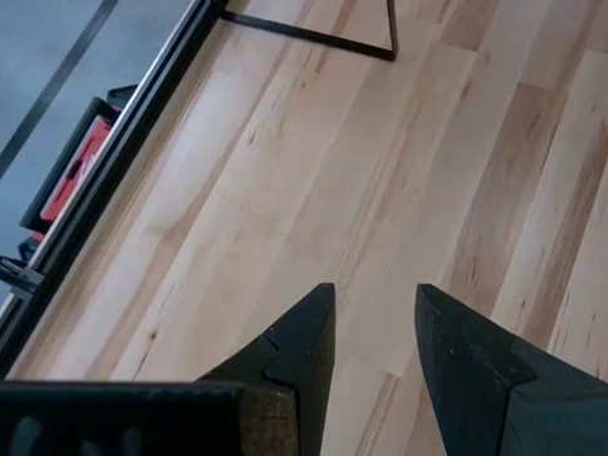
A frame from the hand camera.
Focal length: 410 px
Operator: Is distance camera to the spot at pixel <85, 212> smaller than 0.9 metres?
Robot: Yes
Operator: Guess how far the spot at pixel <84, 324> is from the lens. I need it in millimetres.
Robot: Around 388 millimetres
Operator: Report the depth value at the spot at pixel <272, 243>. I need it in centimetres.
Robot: Around 36.5 centimetres
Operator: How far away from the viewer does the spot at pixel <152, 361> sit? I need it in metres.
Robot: Around 0.361 metres
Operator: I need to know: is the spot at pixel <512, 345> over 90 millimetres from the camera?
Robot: No
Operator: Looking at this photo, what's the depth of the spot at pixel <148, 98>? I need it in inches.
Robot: Around 16.9 inches
